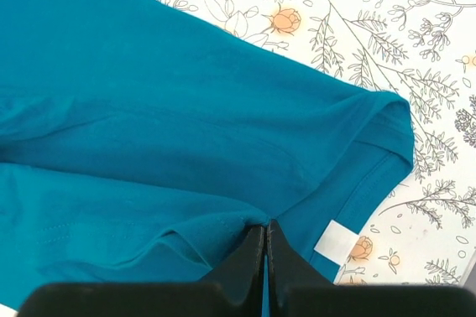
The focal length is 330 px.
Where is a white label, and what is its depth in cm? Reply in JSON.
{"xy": [337, 243], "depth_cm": 23.6}
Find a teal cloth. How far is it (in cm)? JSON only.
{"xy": [154, 130], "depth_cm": 22.0}
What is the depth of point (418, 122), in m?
0.244
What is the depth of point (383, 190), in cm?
24.1
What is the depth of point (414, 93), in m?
0.242
